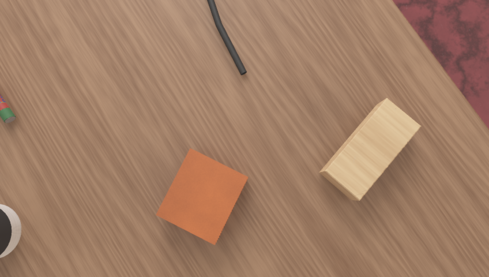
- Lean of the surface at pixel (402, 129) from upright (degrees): 90
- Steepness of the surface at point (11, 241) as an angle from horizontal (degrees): 89
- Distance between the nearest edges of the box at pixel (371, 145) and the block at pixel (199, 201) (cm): 6.4
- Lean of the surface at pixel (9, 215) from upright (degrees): 0
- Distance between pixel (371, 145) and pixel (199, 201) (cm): 15.0
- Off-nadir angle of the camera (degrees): 7
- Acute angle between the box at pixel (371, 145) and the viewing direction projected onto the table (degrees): 42
